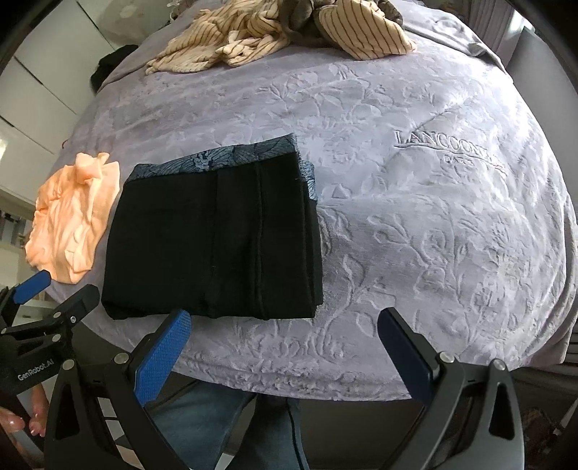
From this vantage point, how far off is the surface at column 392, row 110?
about 272 millimeters
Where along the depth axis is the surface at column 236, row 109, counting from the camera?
about 319 millimeters
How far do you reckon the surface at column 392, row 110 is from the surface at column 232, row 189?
about 276 millimeters
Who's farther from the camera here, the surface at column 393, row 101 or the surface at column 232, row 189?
the surface at column 393, row 101
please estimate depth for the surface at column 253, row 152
about 220 millimeters
